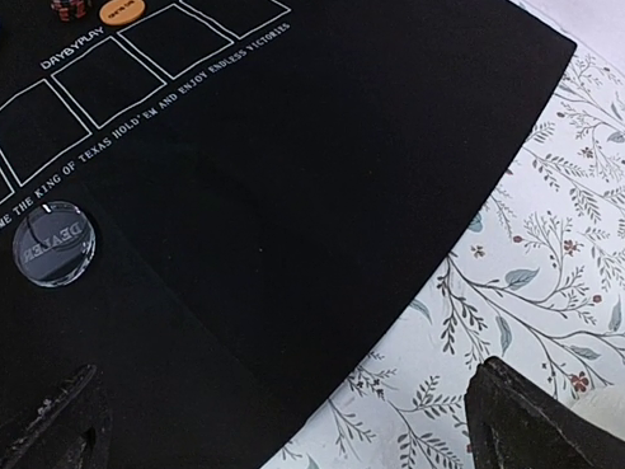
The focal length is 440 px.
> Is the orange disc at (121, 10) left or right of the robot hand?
left
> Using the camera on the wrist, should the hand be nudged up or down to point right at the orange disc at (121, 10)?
up
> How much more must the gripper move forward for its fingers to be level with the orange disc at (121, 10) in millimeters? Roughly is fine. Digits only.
376
